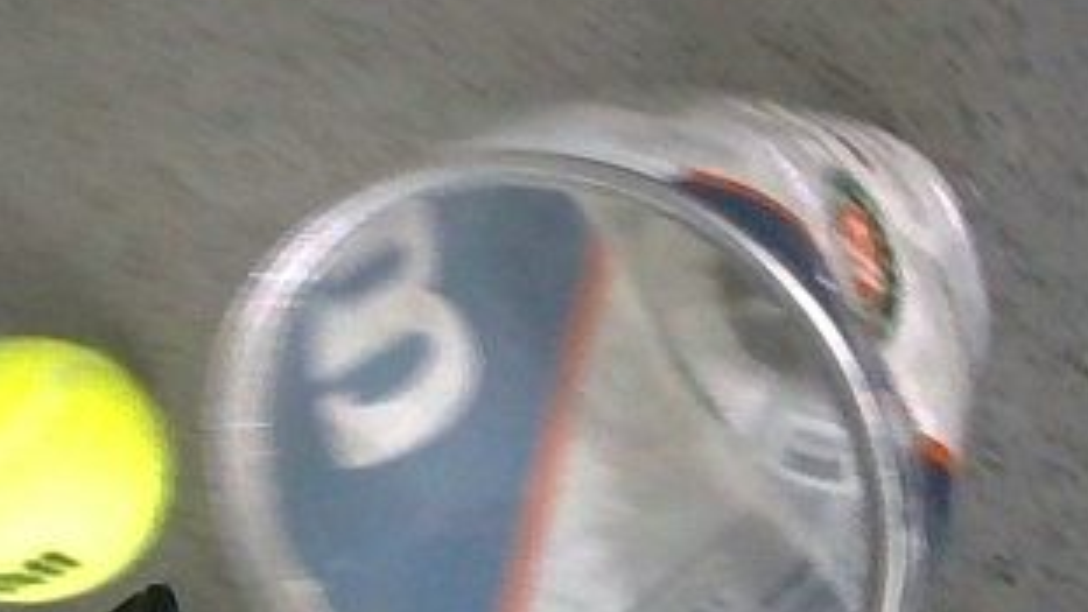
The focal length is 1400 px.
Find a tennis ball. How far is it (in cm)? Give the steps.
Location: (26, 449)
Edges: (24, 340), (24, 599)
Size in pixels = 599 - 340 = 259 px
Real size ≈ 6.6 cm
Distance from the camera = focal length × real size / size in pixels = 1400 × 6.6 / 259 = 35.7 cm
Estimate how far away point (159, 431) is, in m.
0.378
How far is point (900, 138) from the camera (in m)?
0.327
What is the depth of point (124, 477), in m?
0.357
